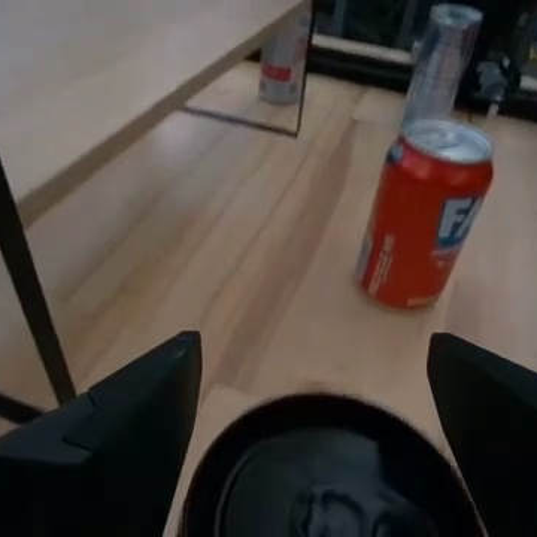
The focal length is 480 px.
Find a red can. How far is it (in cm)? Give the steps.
Pixel: (424, 217)
Endpoints: (382, 301), (458, 123)
Size in the image = sqrt((458 - 382)^2 + (301 - 123)^2) = 194 px
Real size: about 12.8 cm
Distance from the camera = focal length * real size / size in the image = 480 * 12.8 / 194 = 31.7 cm
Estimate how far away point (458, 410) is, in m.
0.092
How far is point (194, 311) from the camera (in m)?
0.333
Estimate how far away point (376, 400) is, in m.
0.291
